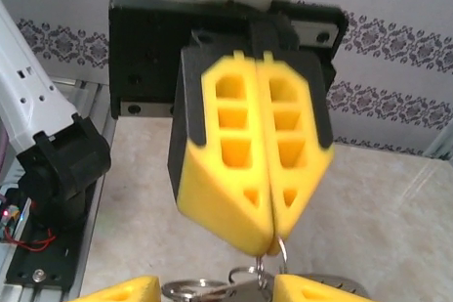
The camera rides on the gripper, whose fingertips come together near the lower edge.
Depth estimate for the flat metal blade at column 235, row 301, please. Answer in centimeters. No need to be exact.
=> Roughly 12 cm.
how to center the jaws on the flat metal blade at column 235, row 301? left or right, up or down, how much
Answer in centimeters. No need to be exact.
=> 1 cm right; 3 cm down.
